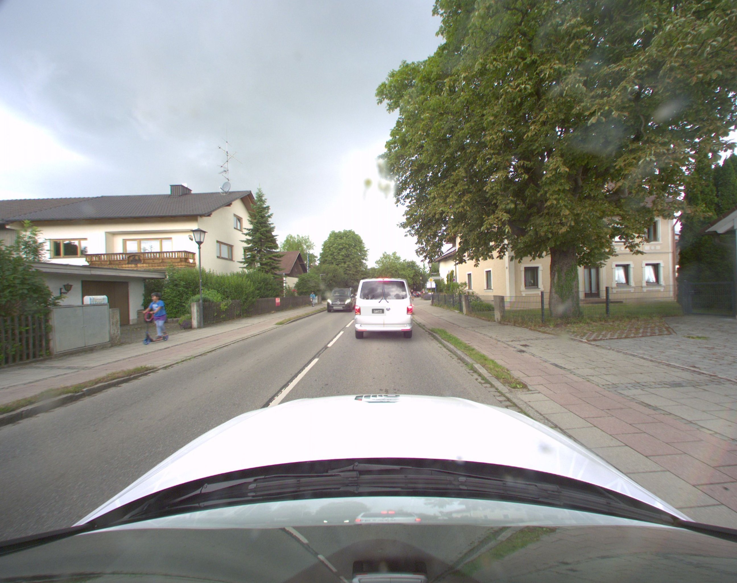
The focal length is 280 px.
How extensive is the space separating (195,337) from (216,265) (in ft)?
42.2

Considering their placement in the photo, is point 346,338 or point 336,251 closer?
point 346,338

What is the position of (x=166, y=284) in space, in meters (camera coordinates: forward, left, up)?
(16.23, 12.20, 0.30)

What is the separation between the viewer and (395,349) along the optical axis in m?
7.33

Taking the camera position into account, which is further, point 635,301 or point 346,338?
point 635,301

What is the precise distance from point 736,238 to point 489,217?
278 inches

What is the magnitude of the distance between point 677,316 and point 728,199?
264 inches

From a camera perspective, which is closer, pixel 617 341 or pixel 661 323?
pixel 617 341

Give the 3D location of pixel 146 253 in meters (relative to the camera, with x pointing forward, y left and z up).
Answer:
(17.77, 14.66, 2.32)

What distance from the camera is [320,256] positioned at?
183ft

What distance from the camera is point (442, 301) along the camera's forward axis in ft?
73.7

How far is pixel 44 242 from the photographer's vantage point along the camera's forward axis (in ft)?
62.3

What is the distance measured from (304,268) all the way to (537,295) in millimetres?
44052

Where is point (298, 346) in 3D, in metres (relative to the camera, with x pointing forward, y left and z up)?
(7.79, 2.13, -1.58)

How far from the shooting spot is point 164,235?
63.9ft

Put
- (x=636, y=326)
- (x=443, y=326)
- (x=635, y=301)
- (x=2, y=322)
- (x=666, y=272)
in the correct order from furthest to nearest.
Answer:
1. (x=666, y=272)
2. (x=635, y=301)
3. (x=443, y=326)
4. (x=636, y=326)
5. (x=2, y=322)

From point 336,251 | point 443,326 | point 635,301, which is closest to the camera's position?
point 443,326

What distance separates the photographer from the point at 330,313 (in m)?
20.2

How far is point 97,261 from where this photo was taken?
17979mm

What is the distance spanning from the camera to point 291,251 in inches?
1986

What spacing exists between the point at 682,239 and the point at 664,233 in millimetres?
8485

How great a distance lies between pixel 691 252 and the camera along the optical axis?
11560 millimetres

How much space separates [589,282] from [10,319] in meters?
25.0
